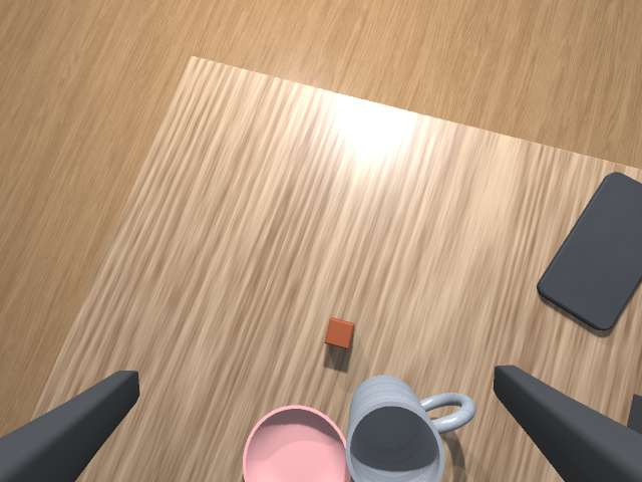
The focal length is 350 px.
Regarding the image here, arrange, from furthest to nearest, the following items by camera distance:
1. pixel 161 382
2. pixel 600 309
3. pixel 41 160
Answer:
pixel 41 160
pixel 161 382
pixel 600 309

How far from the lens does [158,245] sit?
38.2 centimetres

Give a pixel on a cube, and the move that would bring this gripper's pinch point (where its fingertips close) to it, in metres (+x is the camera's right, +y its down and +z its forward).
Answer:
[339, 333], offset (0.018, 0.051, 0.235)

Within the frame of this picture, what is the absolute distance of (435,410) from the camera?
0.322 meters

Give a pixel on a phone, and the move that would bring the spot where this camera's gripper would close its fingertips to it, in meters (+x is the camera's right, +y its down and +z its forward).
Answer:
(599,255), offset (0.258, -0.021, 0.237)

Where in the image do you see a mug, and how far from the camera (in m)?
[399,432], 0.318 m

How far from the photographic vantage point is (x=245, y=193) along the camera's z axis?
0.382m

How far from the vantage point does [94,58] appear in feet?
4.224

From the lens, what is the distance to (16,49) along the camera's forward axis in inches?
52.62

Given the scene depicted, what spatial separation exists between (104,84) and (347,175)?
1.299 metres

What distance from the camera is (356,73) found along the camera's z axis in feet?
3.794

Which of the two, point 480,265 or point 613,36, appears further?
point 613,36

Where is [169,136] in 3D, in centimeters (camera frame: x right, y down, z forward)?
(-17.6, -12.2, 40.5)

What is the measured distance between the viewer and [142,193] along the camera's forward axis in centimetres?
39.6

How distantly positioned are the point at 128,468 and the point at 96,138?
3.982ft

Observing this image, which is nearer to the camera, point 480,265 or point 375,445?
point 375,445

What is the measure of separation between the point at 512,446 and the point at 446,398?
3.26 inches

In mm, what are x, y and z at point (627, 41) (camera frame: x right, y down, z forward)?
(941, -611, 1073)

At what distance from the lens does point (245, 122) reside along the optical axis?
15.65 inches

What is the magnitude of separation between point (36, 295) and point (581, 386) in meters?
1.428

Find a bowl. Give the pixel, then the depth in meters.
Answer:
(295,448), 0.326 meters
